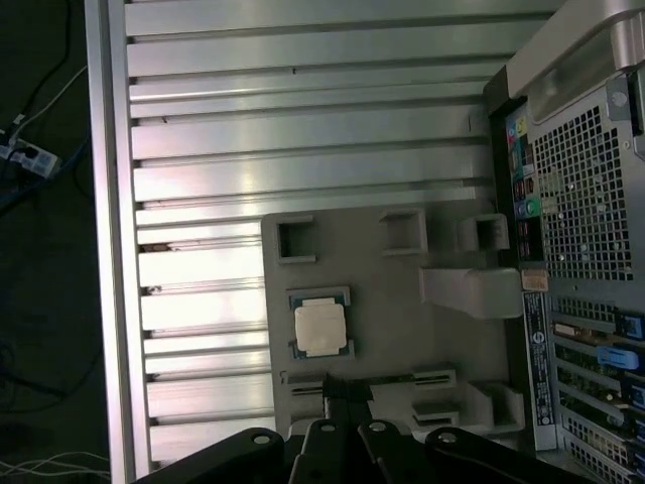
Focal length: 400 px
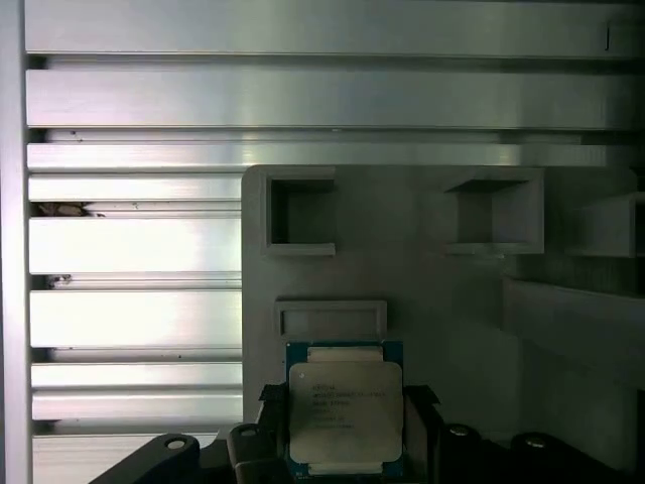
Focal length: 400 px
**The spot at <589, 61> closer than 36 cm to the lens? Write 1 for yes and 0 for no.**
1

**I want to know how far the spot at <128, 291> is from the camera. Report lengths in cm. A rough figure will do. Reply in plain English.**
Close to 21 cm.

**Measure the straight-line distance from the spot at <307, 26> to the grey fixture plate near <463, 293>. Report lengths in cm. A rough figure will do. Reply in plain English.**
About 17 cm.

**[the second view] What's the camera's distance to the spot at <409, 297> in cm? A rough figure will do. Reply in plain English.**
21 cm from the camera.

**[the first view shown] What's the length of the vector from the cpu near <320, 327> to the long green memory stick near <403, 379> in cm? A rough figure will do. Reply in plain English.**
About 9 cm apart.

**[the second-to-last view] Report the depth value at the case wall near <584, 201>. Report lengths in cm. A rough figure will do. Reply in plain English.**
It's 27 cm away.

